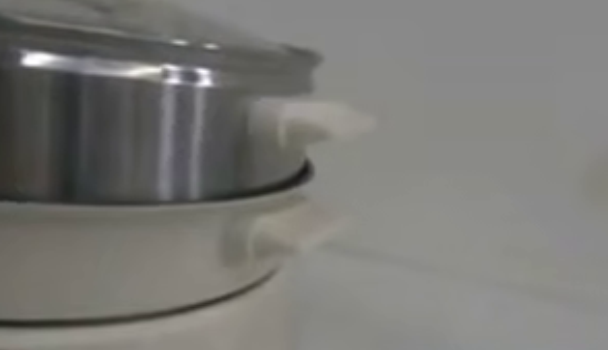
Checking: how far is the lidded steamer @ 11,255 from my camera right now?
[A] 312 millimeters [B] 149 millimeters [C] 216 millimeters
[A]
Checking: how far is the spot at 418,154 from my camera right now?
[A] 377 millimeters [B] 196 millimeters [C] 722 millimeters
[C]
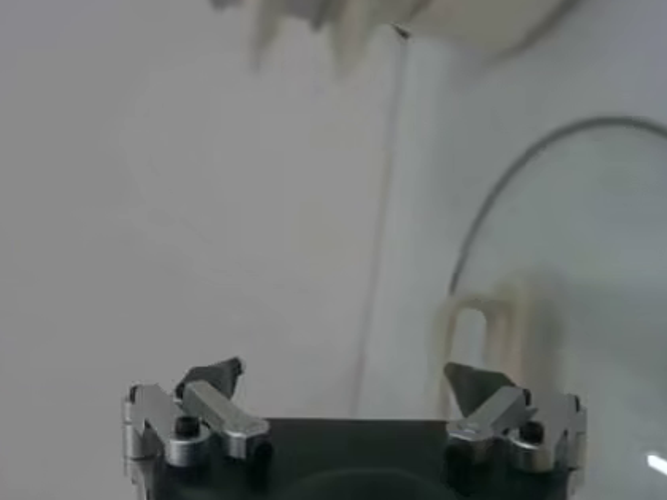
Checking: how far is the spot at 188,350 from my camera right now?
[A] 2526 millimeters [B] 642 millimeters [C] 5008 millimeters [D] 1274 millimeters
[B]
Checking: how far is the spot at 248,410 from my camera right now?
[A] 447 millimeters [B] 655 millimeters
[B]
